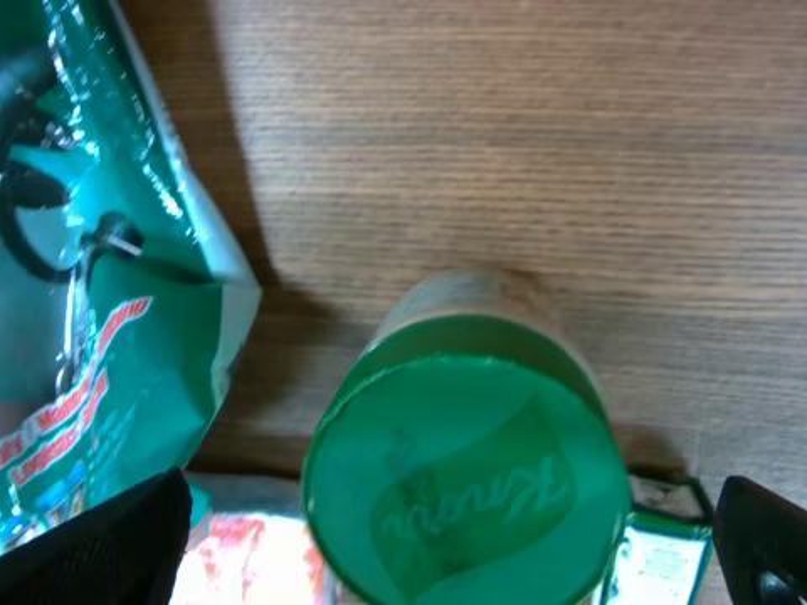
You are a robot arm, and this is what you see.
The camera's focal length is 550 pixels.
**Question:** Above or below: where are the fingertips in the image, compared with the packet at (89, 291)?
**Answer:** below

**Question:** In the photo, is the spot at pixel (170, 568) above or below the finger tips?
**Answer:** below

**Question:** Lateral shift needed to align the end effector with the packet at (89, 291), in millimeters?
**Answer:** 115mm to the left

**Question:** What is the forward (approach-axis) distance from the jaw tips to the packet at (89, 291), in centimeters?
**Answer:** 8.4cm

